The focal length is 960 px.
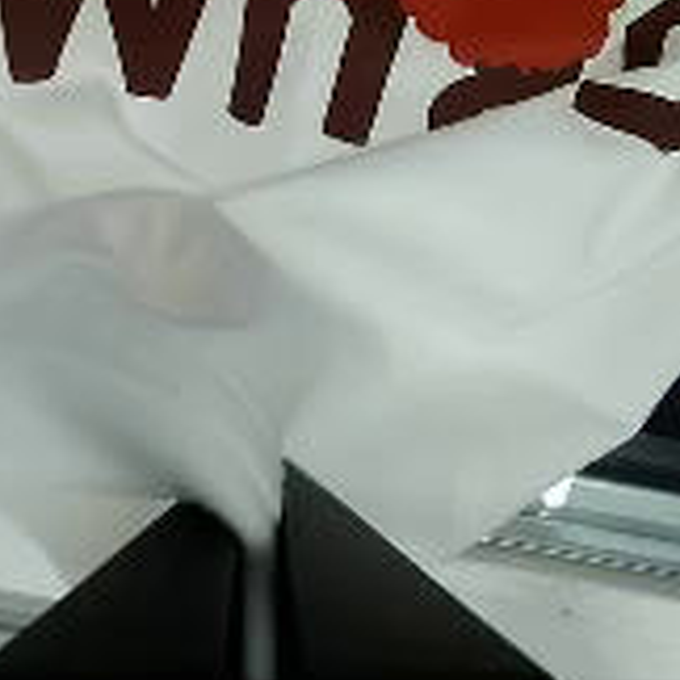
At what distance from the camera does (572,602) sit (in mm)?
425

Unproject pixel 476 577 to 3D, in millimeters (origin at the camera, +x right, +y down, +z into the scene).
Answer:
(59, 103, 420)

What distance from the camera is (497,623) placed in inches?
16.85

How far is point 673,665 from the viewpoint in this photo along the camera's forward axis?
1.428 ft

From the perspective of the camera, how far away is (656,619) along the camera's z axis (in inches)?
16.81

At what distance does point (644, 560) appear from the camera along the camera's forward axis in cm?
41.7

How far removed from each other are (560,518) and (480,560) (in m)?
0.038

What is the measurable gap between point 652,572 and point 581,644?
0.046m

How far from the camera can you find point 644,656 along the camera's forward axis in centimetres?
43.4

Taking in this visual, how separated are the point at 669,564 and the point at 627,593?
0.072 feet

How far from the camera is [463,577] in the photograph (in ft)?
1.377

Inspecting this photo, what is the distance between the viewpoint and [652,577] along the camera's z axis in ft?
1.376

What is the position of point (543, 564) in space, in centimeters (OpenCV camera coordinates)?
(8.7, 9.6, 41.8)

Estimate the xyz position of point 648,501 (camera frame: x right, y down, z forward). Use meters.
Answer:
(0.126, 0.067, 0.406)

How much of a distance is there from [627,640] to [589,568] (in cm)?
4.1

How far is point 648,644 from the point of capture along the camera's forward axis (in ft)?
1.416

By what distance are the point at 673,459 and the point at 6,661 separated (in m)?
0.318
